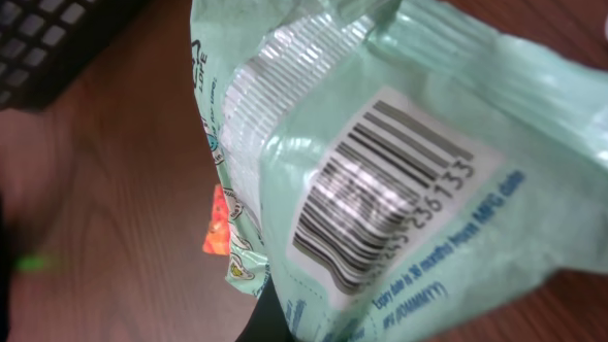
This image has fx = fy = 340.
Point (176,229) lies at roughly 30.2 cm from the camera.
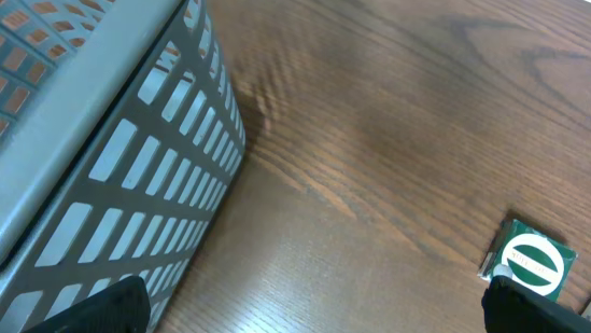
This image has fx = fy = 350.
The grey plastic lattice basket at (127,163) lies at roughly 15.4 cm from the camera.
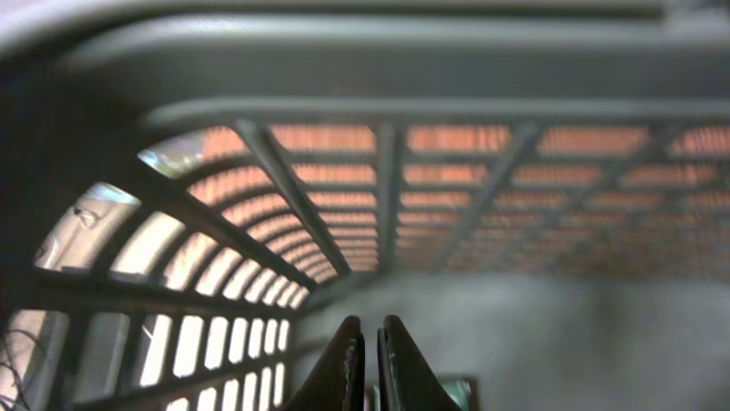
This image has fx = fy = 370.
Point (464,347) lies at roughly 27.9 cm from the camera.
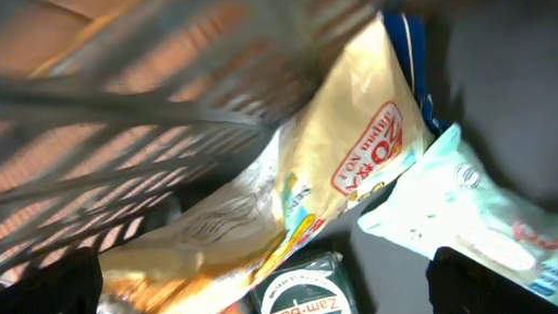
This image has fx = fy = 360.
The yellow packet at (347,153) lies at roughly 13.2 cm from the camera.
